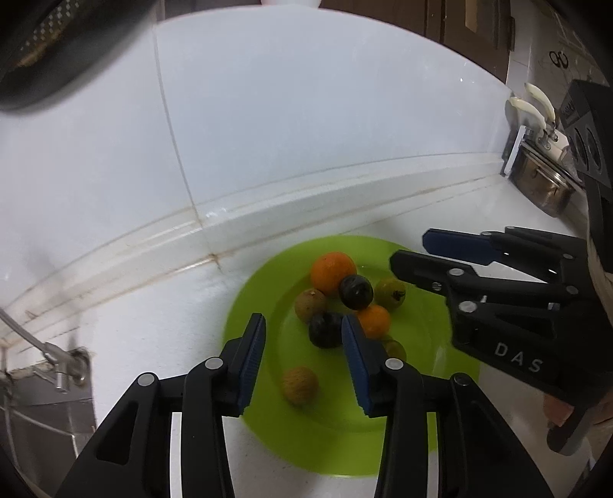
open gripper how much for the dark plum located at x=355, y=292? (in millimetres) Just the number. 25
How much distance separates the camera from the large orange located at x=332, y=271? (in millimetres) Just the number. 191
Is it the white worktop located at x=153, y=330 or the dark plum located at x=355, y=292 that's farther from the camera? white worktop
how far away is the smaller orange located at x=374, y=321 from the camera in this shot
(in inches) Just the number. 6.5
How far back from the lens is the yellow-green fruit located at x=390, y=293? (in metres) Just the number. 0.187
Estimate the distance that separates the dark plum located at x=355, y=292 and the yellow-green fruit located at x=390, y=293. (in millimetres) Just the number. 41
